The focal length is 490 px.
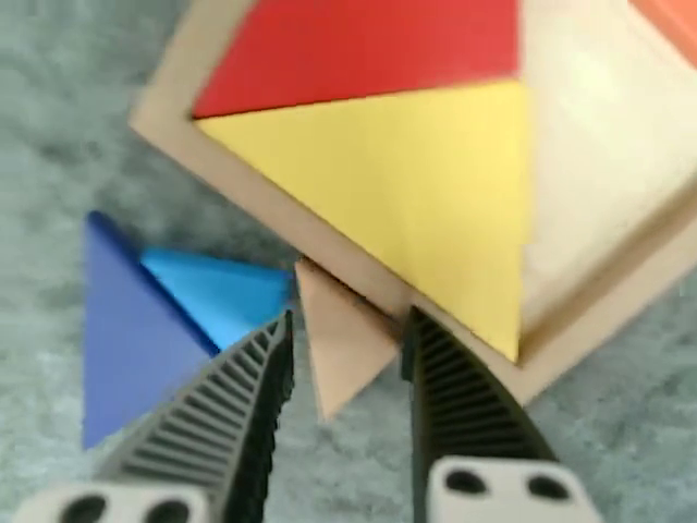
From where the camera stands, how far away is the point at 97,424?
0.403ft

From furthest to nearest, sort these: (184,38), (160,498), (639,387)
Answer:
(639,387)
(184,38)
(160,498)

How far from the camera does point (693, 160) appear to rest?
4.24 inches

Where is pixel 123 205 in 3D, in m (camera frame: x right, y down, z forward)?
(-0.048, -0.011, 0.112)

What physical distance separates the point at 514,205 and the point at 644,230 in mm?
34

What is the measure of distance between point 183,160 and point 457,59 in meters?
0.058

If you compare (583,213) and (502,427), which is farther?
(583,213)

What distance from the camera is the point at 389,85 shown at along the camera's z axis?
3.80 inches

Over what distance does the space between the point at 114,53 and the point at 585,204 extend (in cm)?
10.5

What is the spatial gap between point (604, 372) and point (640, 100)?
7.0 cm

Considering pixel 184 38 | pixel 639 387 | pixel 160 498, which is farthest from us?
pixel 639 387

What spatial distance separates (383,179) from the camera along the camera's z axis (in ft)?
0.339

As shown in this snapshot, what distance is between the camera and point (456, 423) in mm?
86

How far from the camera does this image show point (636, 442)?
0.465 ft

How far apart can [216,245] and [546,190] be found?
2.98 inches

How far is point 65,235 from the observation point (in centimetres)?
11.5

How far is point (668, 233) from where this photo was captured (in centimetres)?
11.1

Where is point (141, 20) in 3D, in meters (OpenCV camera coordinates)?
(-0.038, -0.046, 0.097)

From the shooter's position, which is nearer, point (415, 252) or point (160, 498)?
point (160, 498)

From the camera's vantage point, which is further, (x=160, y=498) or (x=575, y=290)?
(x=575, y=290)

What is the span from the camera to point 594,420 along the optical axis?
13.8cm

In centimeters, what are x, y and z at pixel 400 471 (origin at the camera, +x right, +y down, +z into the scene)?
(1.8, 6.2, 14.3)
